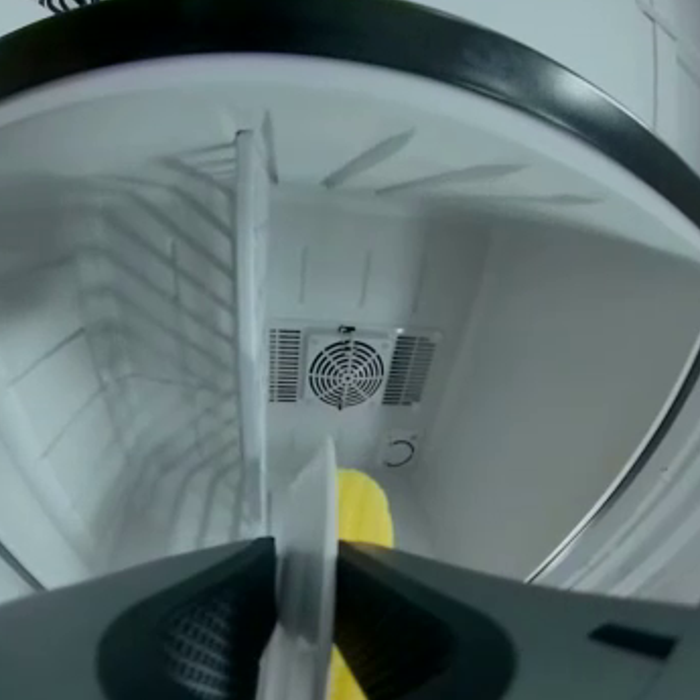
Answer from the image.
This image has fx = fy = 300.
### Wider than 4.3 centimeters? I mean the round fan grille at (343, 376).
Yes

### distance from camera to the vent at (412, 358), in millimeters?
I'd say 333 millimeters.

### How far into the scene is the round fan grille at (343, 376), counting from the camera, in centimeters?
32.8 centimeters or so.

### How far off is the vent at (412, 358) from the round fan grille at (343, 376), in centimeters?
I'd say 8.2 centimeters.

